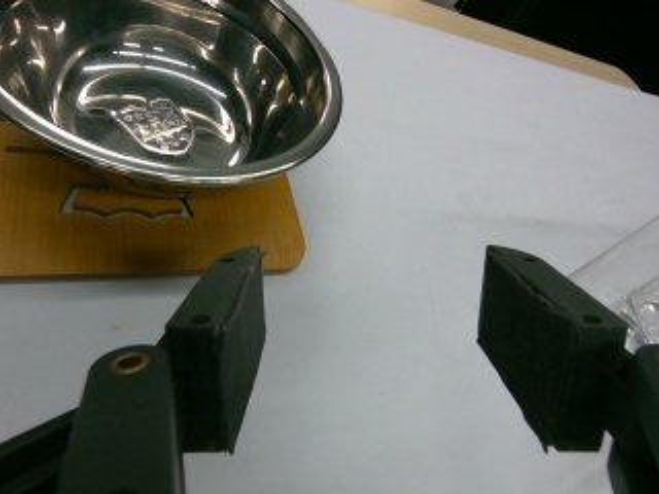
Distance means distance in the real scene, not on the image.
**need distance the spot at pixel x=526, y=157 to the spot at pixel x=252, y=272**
29.8cm

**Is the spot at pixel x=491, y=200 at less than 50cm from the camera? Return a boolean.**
true

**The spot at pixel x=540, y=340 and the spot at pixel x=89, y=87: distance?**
19.8cm

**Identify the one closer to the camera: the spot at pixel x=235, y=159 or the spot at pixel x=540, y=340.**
the spot at pixel x=540, y=340

